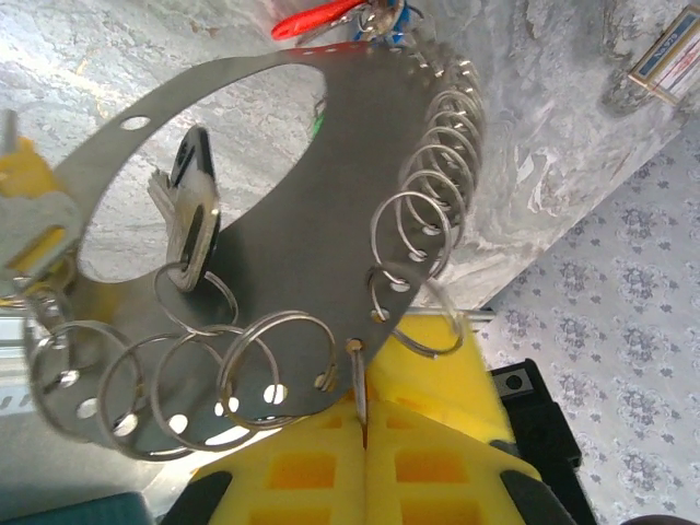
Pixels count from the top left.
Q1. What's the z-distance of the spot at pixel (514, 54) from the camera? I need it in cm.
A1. Somewhere near 28.1 centimetres.

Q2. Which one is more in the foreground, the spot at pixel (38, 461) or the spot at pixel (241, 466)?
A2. The closer one is the spot at pixel (241, 466).

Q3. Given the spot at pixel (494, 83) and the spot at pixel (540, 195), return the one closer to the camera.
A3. The closer one is the spot at pixel (494, 83).

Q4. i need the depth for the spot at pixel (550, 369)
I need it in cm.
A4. The camera is 66.1 centimetres from the spot at pixel (550, 369).

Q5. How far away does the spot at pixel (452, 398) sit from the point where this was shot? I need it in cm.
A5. Looks like 9.8 centimetres.

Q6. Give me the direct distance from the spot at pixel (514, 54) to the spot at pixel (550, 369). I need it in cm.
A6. 52.5 centimetres or so.

